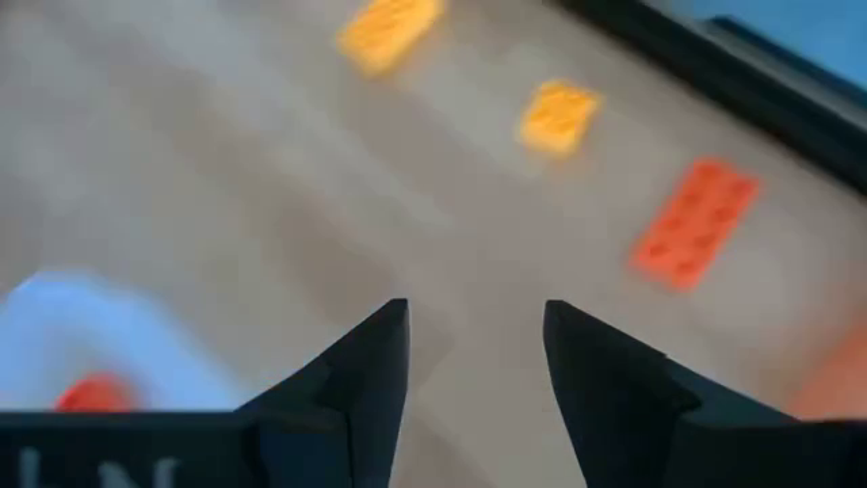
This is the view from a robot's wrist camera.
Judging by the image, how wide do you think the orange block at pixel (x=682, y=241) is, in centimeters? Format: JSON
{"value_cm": 3.6}
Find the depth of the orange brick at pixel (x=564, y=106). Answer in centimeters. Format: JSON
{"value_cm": 25.4}
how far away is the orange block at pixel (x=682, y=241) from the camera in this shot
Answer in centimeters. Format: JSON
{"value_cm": 24.4}
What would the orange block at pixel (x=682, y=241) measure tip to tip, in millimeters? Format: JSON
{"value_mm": 74}
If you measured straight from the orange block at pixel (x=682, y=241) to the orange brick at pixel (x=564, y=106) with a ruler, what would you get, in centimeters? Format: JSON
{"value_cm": 10.1}
